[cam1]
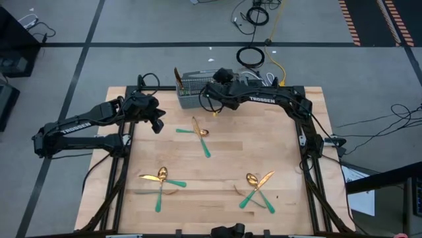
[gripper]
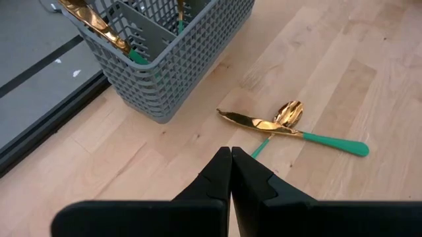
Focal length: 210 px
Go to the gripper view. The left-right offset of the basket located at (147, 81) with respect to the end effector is 8.2 centimetres to the left.
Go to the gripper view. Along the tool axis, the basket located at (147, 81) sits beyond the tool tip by 13.5 centimetres.
